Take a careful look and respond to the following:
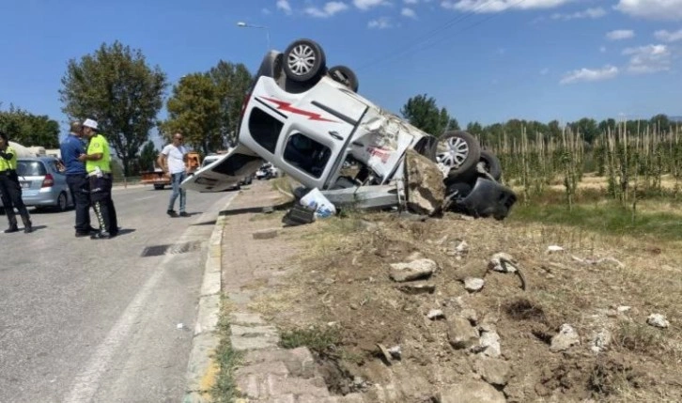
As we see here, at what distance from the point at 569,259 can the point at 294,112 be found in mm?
5464

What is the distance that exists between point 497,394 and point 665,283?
2399mm

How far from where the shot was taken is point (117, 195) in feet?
81.0

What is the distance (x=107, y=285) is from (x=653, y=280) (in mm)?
5764

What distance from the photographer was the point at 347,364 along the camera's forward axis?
412cm

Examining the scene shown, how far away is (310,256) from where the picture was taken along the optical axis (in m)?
6.72

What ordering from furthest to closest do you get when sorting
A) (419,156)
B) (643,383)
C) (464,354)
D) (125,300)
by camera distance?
(419,156)
(125,300)
(464,354)
(643,383)

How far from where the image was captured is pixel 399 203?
9.07 meters

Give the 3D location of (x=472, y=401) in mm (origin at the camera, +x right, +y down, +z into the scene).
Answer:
(952, 1444, 4113)

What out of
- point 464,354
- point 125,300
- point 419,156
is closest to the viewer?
point 464,354

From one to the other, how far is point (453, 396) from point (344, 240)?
3.38 metres

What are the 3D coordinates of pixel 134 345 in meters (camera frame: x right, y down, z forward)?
(-1.64, 1.14, 4.53)

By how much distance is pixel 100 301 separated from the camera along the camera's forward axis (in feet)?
19.1

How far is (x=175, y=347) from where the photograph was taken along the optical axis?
14.6 feet

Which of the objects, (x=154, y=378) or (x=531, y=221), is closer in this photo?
(x=154, y=378)

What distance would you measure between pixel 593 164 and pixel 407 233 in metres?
20.0

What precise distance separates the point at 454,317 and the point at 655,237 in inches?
221

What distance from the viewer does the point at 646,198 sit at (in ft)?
45.2

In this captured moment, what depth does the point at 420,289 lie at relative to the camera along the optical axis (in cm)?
510

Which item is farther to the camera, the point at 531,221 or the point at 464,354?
the point at 531,221

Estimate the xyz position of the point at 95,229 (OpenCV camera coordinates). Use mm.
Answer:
(-4508, 517, 10461)

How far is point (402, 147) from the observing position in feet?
31.2

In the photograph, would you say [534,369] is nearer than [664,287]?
Yes
